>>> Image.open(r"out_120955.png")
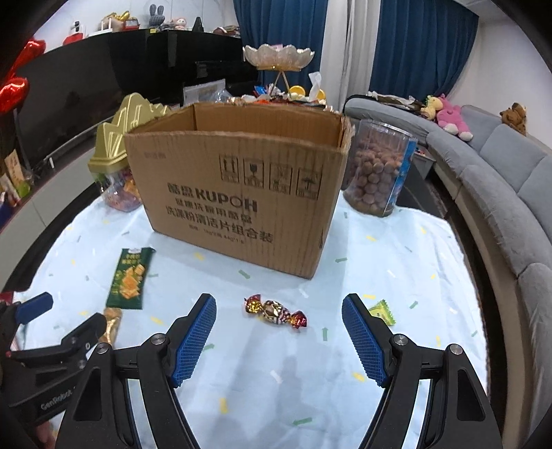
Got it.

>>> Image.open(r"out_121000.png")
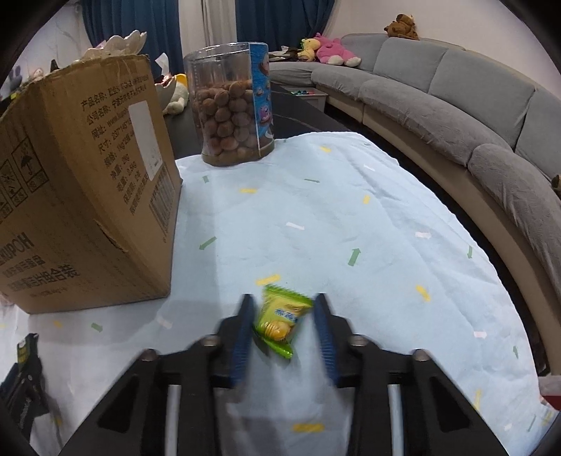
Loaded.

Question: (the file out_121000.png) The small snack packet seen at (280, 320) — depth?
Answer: 4.2 inches.

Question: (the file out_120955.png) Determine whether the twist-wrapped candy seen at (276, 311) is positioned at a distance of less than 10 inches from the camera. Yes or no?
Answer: Yes.

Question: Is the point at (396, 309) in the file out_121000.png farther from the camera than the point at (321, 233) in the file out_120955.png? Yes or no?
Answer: No.

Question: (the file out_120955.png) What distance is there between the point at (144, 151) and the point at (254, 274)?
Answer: 7.1 inches.

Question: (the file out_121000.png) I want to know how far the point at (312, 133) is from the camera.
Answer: 11.0 inches.

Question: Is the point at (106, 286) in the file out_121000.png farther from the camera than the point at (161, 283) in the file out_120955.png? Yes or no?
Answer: No.

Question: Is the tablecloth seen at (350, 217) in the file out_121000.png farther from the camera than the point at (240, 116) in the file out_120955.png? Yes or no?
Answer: No.

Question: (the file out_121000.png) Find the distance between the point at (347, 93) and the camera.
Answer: 38.5 inches.

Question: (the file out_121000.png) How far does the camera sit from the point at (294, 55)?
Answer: 57.5 inches.

